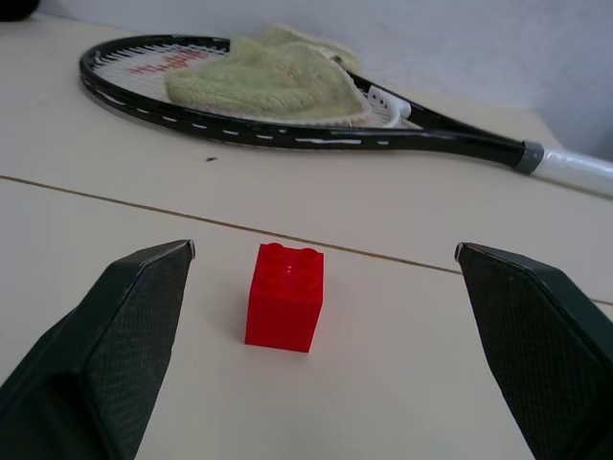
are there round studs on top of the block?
yes, there are

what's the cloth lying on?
the racket's strings

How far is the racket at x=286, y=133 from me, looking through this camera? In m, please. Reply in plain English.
Along the camera's viewing axis, the racket at x=286, y=133 is 0.310 m out.

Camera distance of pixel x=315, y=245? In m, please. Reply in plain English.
The camera depth at pixel x=315, y=245 is 0.228 m.

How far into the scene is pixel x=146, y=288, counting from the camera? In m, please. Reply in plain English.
Relative to the camera, pixel x=146, y=288 sits at a depth of 0.071 m.

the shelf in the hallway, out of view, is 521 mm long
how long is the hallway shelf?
521 mm

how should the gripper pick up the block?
close gently on its opposite sides

